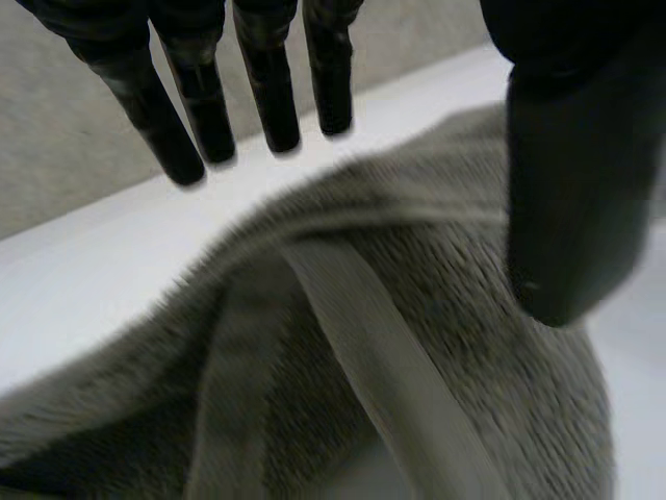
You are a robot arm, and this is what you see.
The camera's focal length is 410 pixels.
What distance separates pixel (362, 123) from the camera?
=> I'd say 693 mm.
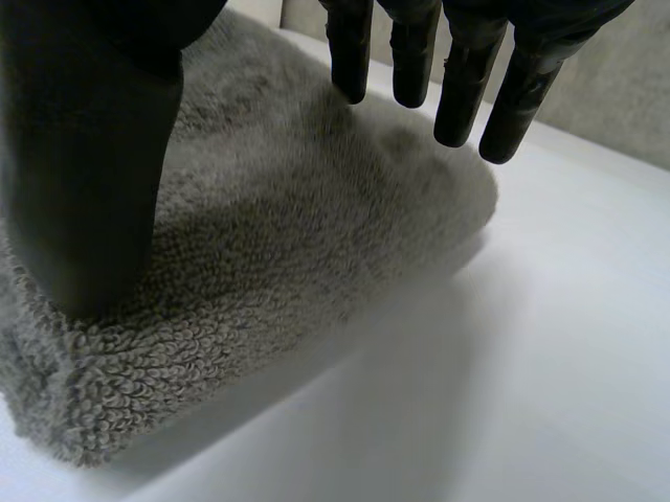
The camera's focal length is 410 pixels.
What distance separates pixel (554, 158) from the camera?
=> I'd say 509 mm.
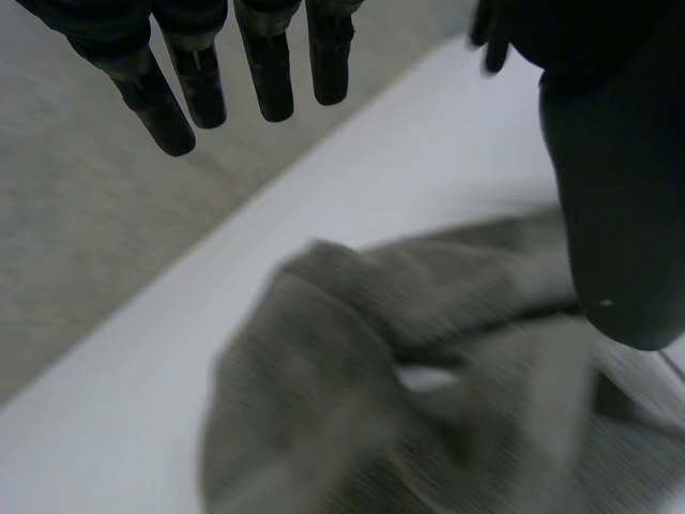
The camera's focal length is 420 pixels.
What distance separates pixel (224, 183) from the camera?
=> I'd say 733 mm.
